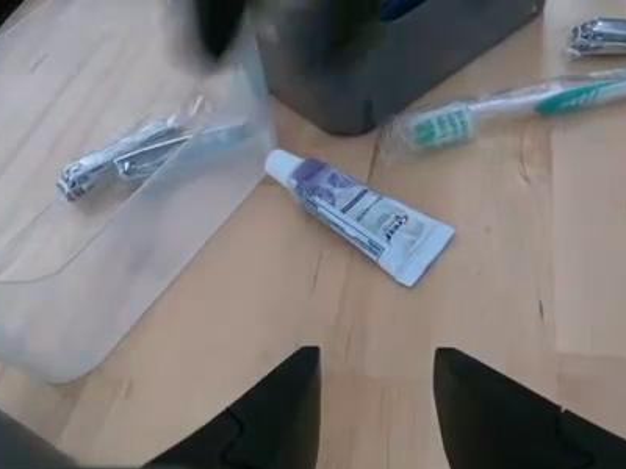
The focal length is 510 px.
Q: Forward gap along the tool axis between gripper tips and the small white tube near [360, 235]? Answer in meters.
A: 0.136 m
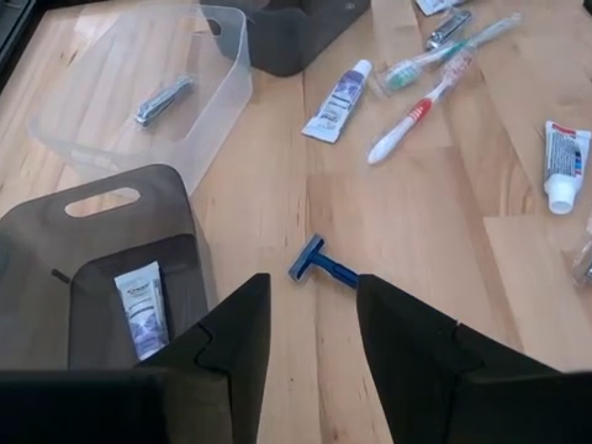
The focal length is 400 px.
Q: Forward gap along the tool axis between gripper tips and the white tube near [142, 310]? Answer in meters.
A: 0.157 m
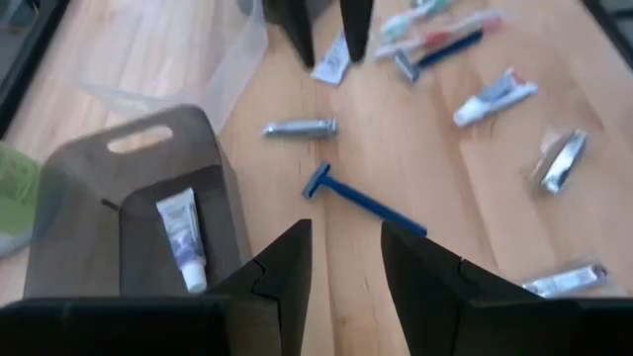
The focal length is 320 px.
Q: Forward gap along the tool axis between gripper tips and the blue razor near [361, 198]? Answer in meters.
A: 0.165 m
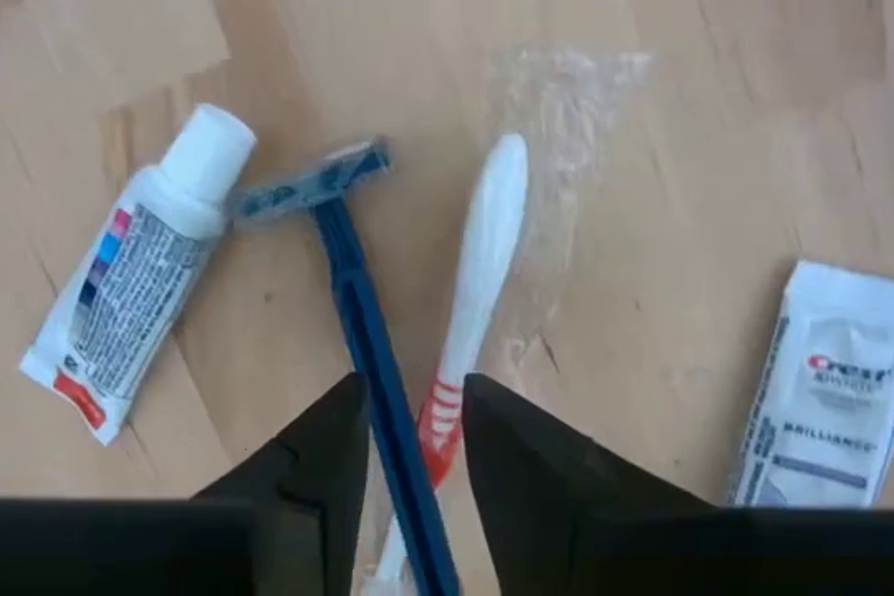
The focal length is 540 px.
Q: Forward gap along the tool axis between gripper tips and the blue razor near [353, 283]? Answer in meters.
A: 0.032 m
